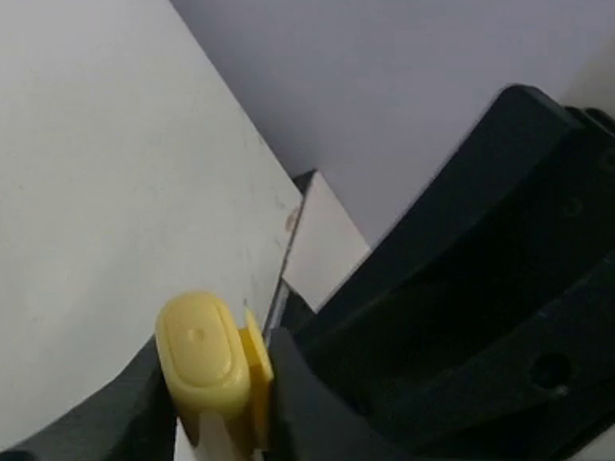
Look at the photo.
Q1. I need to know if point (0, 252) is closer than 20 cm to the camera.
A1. Nope.

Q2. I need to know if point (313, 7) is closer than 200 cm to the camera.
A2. Yep.

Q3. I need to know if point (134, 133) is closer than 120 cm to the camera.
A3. Yep.

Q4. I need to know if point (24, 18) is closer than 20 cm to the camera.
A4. Nope.

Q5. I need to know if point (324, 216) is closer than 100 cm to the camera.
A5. Yep.

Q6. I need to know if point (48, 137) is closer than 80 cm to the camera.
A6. Yep.

